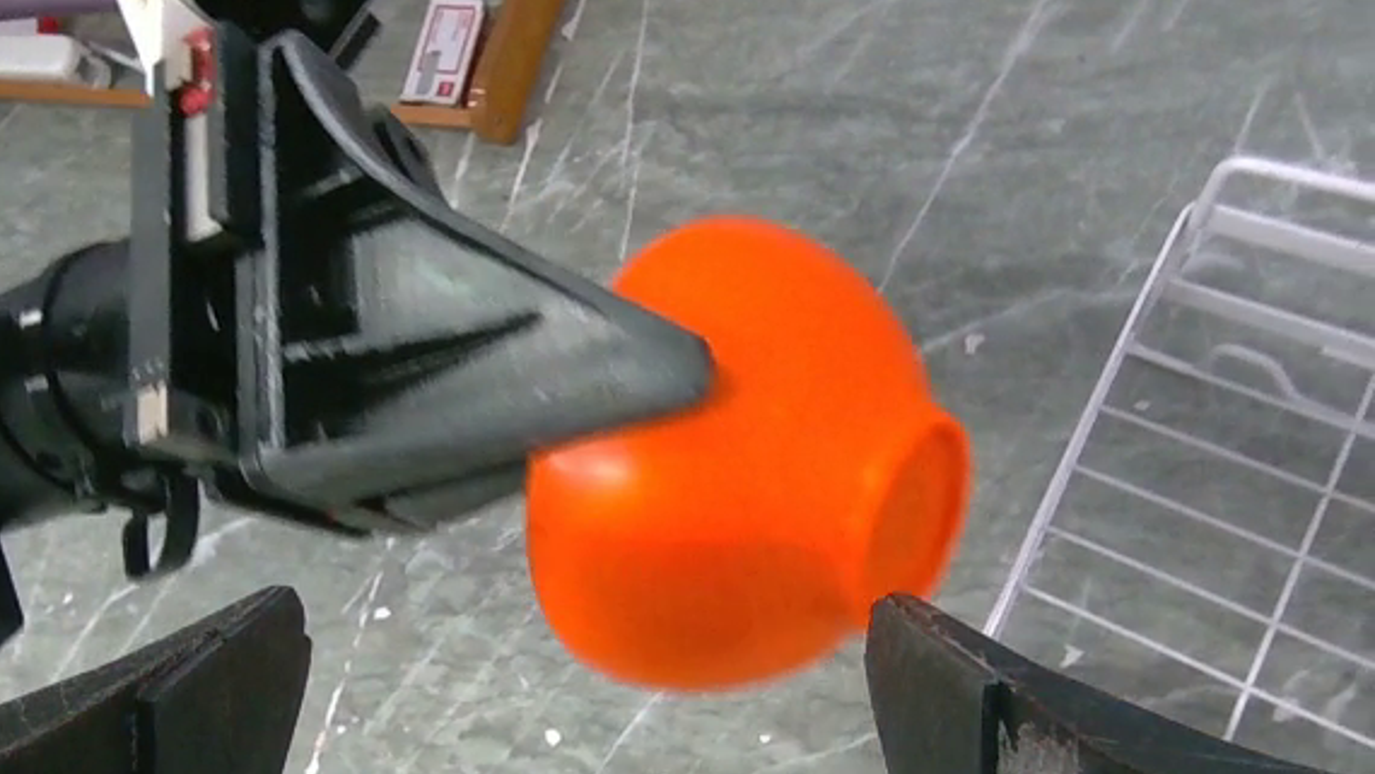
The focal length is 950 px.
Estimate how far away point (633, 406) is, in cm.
16.9
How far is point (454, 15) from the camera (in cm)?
54.9
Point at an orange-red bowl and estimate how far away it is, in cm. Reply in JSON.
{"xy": [736, 464], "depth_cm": 17.2}
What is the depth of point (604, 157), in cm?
52.4
